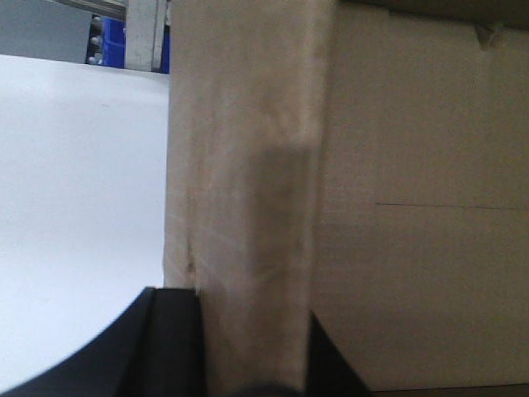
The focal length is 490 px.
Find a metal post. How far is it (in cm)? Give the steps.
Position in the image: (145, 33)
Edge pixels: (125, 34), (163, 36)
Span in pixels = √((163 − 125)² + (36 − 34)²) = 38 px
Physical span ≈ 5.5 cm
Depth = focal length × physical span ÷ span in pixels = 490 × 5.5 ÷ 38 = 70.9 cm
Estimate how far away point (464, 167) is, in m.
0.35
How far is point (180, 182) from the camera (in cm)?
17.8
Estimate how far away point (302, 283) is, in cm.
6.8
